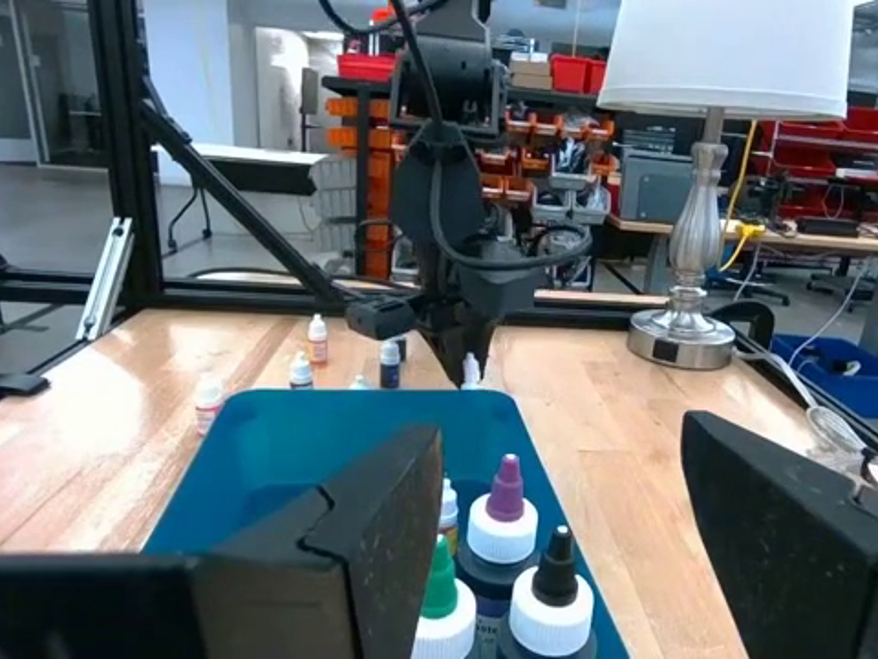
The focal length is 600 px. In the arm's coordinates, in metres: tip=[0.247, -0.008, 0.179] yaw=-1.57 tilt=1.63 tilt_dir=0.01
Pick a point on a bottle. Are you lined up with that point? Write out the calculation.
Bottle: at (498, 542)
Going straight down, the gripper lands: below the picture
Error right in the picture ≈ -0.007 m
Error up in the picture ≈ 0.095 m
Picture right, in the arm's axes = (cos(yaw), sin(yaw)) = (cos(-1.57), sin(-1.57)) = (0.001, -1.000)
Picture up, in the arm's axes = (-sin(yaw), cos(yaw)) = (1.000, 0.001)
Move = error right × picture right + error up × picture up = -0.007 × (0.001, -1.000) + 0.095 × (1.000, 0.001) = (0.095, 0.007) m
Goal = tip + move = (0.247, -0.008) + (0.095, 0.007) = (0.342, -0.001) m
Length of the move = √(0.095² + 0.007²) = 0.095 m
Lined up (within 0.02 m)? 0.095 ≥ 0.02, so no
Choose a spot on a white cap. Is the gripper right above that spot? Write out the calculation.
White cap: at (551, 628)
Going straight down, the gripper lands: below the picture
Error right in the picture ≈ 0.011 m
Error up in the picture ≈ 0.055 m
Picture right, in the arm's axes = (cos(yaw), sin(yaw)) = (cos(-1.57), sin(-1.57)) = (0.001, -1.000)
Picture up, in the arm's axes = (-sin(yaw), cos(yaw)) = (1.000, 0.001)
Move = error right × picture right + error up × picture up = 0.011 × (0.001, -1.000) + 0.055 × (1.000, 0.001) = (0.055, -0.011) m
Goal = tip + move = (0.247, -0.008) + (0.055, -0.011) = (0.302, -0.019) m
Length of the move = √(0.055² + (-0.011)²) = 0.056 m
Lined up (within 0.02 m)? 0.056 ≥ 0.02, so no
